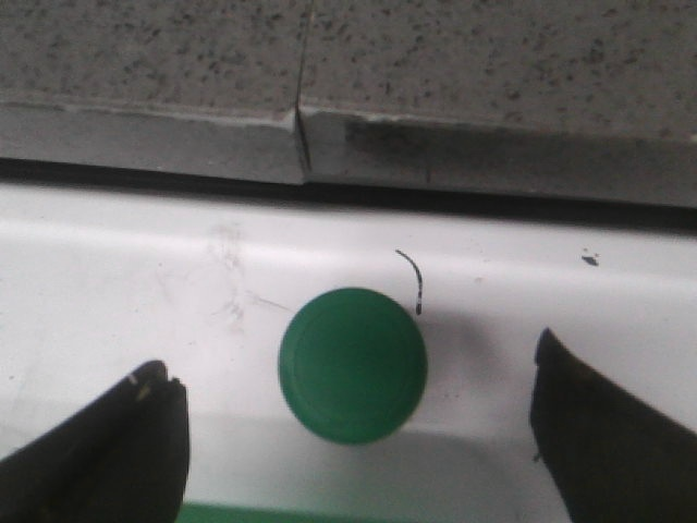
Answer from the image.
the green button_width: 1.5 in
the green button depth from viewpoint: 5.3 in
